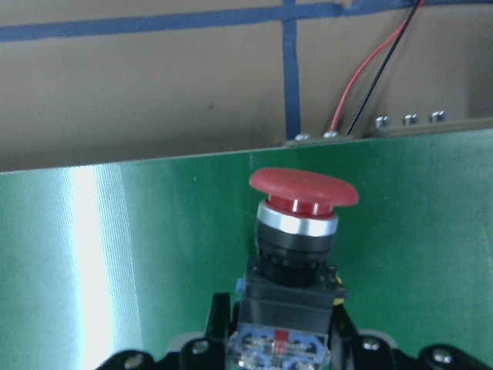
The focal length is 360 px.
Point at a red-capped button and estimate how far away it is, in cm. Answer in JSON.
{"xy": [303, 193], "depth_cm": 13.1}
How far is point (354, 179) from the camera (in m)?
0.180
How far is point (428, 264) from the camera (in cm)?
18.5
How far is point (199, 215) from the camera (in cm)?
18.2
